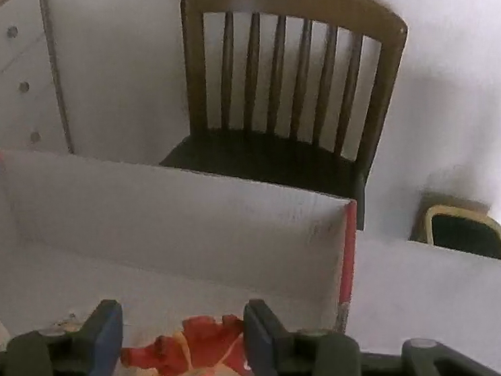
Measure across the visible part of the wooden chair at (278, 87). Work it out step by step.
True span ~ 44.0 cm
Edges: (184, 64), (387, 114)
Apparent span = sqrt((387 - 184)**2 + (114 - 64)**2) = 209 px
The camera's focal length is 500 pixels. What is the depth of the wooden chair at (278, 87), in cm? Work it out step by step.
Distance from the camera = focal length * true span / apparent span = 500 * 44.0 / 209 = 105.3 cm
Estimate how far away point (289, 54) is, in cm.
102.6
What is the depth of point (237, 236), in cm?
37.1
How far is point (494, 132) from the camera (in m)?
1.004
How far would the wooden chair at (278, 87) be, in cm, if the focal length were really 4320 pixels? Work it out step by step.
Distance from the camera = focal length * true span / apparent span = 4320 * 44.0 / 209 = 909.5 cm
